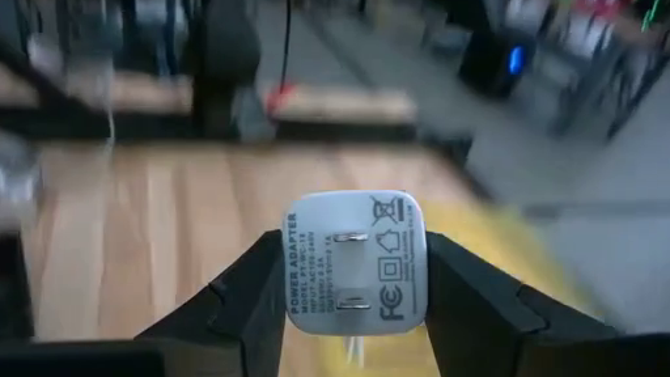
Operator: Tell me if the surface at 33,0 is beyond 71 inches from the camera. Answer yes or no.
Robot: no
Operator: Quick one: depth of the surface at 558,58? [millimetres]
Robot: 3194 millimetres
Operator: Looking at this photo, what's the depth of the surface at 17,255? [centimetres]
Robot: 30.7 centimetres
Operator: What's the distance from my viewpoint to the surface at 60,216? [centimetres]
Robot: 40.3 centimetres
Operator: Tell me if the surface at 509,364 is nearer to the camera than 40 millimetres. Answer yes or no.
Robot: no
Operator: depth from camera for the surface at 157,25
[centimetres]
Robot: 234.7 centimetres
